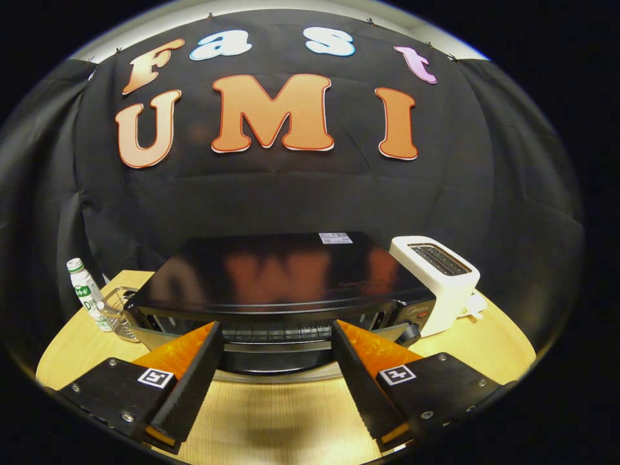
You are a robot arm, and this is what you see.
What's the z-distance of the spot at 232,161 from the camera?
0.545 m

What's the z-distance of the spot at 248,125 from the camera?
0.514 m

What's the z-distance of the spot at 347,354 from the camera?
0.105 m

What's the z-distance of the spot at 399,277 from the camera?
0.220 m

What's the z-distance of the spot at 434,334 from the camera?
0.336 m

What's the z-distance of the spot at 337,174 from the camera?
0.603 m

